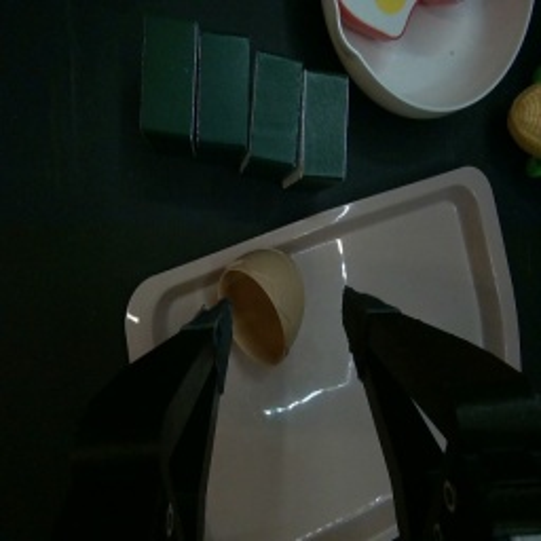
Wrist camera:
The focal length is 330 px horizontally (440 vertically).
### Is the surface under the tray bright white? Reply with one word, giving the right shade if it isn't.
Black

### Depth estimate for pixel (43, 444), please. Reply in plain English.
6.8in, roughly.

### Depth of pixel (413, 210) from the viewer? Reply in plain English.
Looks like 8.2in.

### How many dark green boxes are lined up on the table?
There are four dark green boxes.

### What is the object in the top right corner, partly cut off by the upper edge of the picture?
A white bowl.

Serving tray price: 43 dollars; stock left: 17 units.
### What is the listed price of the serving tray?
43 dollars

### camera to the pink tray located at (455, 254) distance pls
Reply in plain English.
The camera is 8.5in from the pink tray located at (455, 254).

